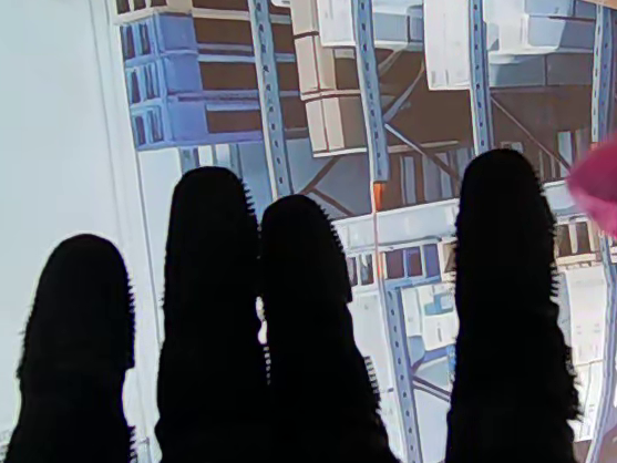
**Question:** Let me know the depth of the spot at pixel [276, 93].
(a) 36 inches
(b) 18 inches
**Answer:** b

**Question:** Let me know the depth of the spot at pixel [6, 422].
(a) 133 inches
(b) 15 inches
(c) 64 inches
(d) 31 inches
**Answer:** b

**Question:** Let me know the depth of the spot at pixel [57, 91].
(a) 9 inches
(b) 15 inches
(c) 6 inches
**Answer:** b

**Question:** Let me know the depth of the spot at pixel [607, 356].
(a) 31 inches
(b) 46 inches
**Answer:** a

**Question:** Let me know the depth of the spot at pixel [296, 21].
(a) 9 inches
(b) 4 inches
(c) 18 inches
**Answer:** c

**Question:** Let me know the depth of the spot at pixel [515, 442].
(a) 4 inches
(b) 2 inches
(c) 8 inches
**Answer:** a

